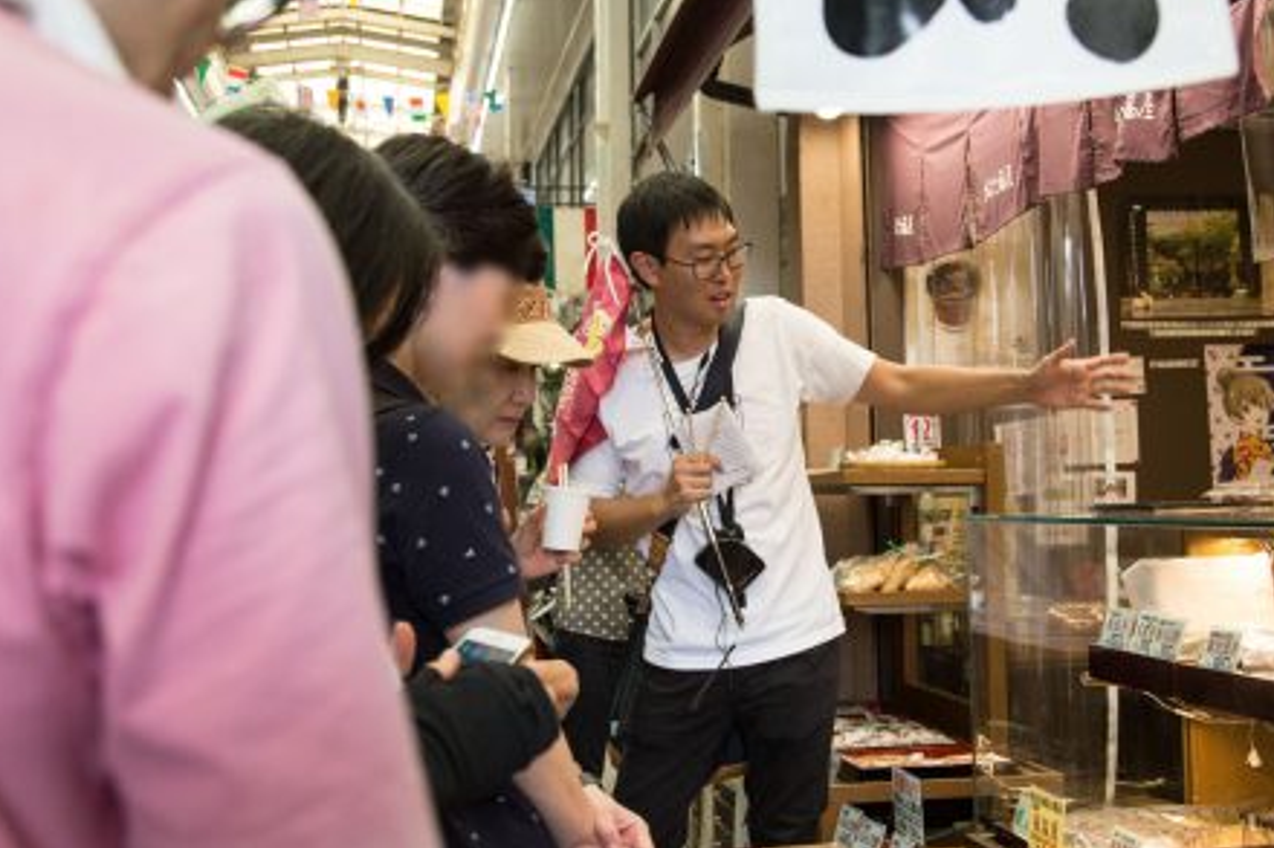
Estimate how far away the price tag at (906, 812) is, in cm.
354.3
